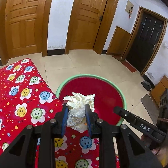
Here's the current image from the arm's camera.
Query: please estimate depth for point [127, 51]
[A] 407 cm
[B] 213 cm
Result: B
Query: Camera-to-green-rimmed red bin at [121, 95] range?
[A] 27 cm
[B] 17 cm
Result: A
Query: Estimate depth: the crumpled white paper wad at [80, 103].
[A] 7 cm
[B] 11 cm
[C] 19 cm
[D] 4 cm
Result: B
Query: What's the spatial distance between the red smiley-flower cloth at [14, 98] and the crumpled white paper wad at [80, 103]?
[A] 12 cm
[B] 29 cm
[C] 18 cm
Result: C
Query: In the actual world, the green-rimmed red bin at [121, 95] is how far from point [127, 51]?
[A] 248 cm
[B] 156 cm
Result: A
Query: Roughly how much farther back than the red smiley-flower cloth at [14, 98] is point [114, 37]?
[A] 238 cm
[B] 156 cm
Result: B
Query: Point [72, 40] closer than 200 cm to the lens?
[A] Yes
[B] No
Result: A
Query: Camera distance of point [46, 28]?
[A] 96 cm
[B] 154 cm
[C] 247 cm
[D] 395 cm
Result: A
